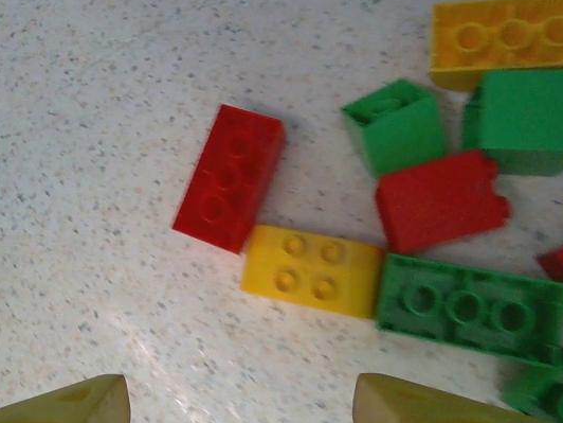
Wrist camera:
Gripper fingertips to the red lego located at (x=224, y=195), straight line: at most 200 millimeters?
yes
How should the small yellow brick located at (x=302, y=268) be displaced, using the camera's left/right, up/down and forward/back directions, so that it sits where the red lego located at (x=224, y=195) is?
34 millimeters left, 33 millimeters up, 12 millimeters forward
